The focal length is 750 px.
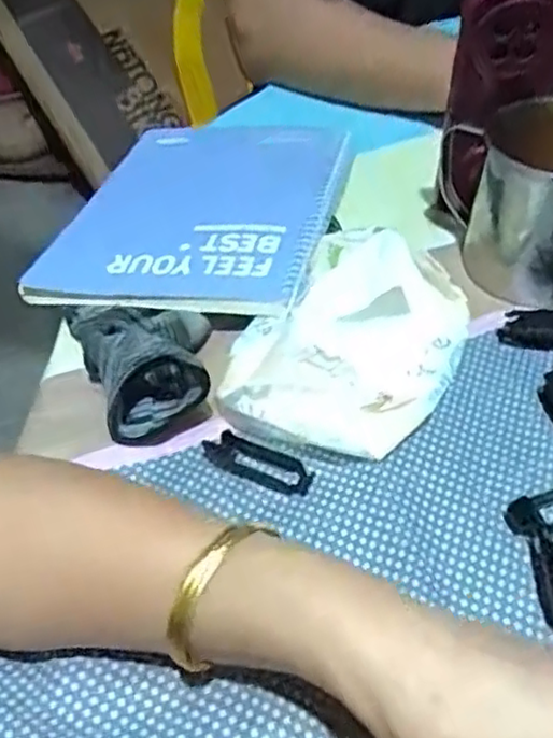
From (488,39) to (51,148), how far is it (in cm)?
243.3

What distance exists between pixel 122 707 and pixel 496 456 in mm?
214

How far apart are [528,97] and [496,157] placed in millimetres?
52

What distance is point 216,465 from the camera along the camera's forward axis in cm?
37.1

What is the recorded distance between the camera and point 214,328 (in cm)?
44.6

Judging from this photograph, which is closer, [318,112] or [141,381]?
[141,381]

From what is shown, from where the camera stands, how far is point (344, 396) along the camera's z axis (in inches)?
14.53

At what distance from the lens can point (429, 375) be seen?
399mm

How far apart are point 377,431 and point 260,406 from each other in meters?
0.058

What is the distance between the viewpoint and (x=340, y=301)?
0.413 metres

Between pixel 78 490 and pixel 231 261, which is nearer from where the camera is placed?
pixel 78 490

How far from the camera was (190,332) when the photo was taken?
0.440 metres

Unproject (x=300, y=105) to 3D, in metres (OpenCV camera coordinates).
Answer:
(0.020, -0.225, 0.666)

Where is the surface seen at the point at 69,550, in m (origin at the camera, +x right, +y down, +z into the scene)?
(-0.077, 0.067, 0.269)

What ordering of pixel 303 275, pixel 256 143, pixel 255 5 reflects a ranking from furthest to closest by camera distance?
pixel 255 5 → pixel 256 143 → pixel 303 275

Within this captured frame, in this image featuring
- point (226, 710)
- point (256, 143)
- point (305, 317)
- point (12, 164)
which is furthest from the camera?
point (12, 164)

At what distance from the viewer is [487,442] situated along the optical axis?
382mm

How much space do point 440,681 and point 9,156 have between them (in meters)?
2.832

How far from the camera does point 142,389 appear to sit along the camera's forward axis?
398 millimetres

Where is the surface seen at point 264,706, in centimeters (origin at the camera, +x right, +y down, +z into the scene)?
(-0.5, 13.0, 27.8)

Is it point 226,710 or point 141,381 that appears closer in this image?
point 226,710

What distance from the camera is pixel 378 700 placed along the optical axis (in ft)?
0.676

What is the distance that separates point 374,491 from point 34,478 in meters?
0.158
